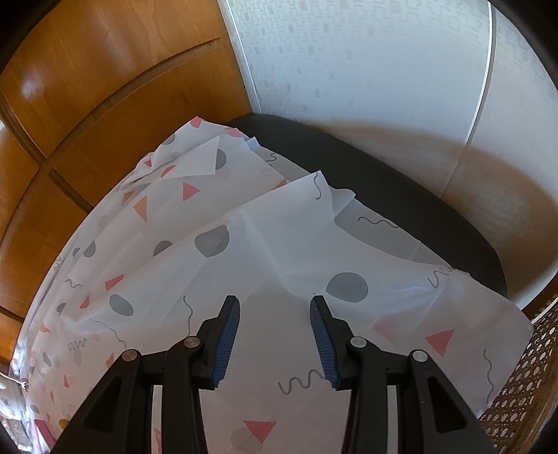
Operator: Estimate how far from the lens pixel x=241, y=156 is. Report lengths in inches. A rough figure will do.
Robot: 11 in
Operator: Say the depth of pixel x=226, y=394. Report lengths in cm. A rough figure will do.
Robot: 15 cm
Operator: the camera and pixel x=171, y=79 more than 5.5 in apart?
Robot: Yes
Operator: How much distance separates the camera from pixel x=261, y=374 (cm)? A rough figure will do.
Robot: 16 cm
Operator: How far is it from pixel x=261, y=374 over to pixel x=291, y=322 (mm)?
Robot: 52 mm
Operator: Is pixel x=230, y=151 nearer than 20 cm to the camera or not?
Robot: No
